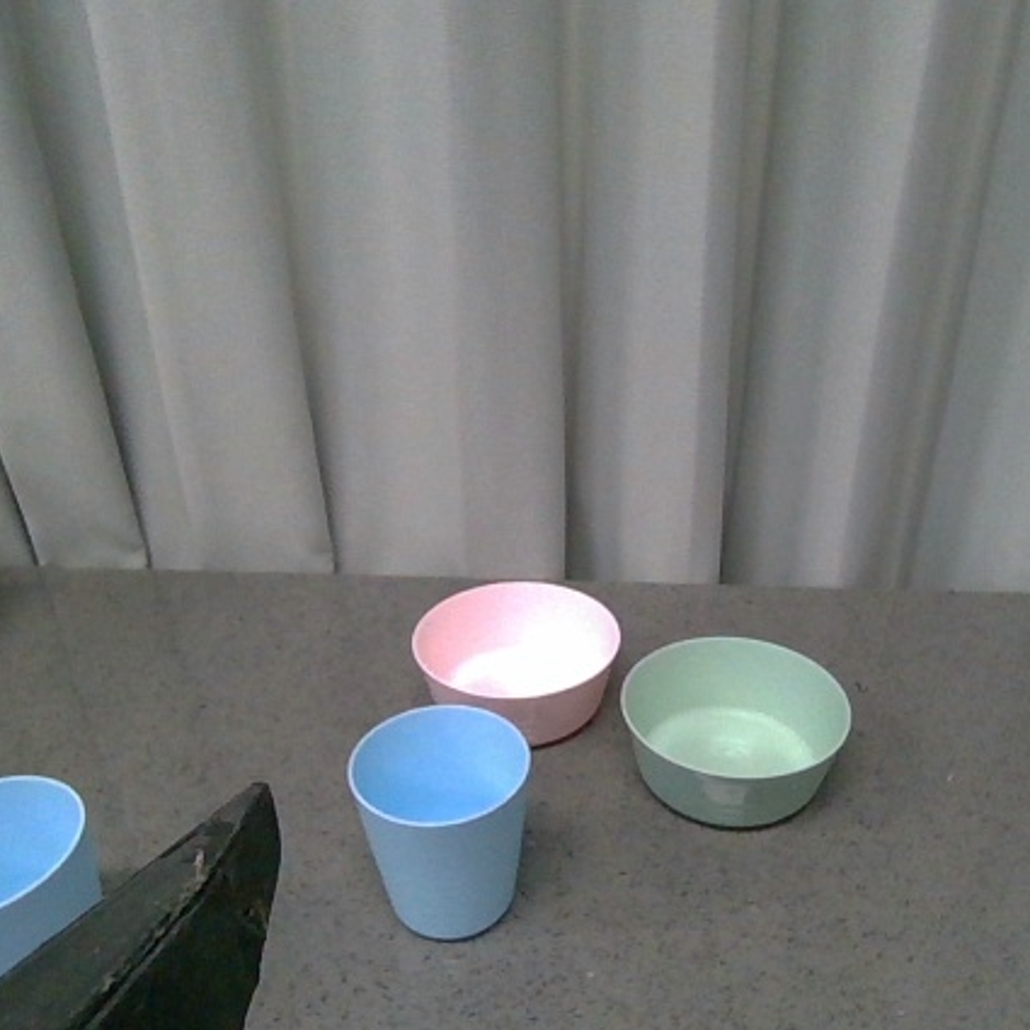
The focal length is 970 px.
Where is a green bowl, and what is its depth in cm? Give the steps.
Location: (737, 721)
Edges: (631, 733), (847, 733)
Apparent size = 847 - 631 = 216 px
Physical size ~ 11.3 cm
Distance = focal length * physical size / apparent size = 970 * 11.3 / 216 = 50.7 cm
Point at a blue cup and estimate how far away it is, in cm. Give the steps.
Location: (437, 776)
Edges: (439, 706), (439, 939)
Apparent size = 939 - 706 = 233 px
Physical size ~ 10.1 cm
Distance = focal length * physical size / apparent size = 970 * 10.1 / 233 = 42.0 cm
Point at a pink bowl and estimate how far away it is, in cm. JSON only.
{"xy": [522, 653], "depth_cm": 60.9}
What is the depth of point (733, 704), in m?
0.56
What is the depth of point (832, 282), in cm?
61.7
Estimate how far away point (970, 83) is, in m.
0.57
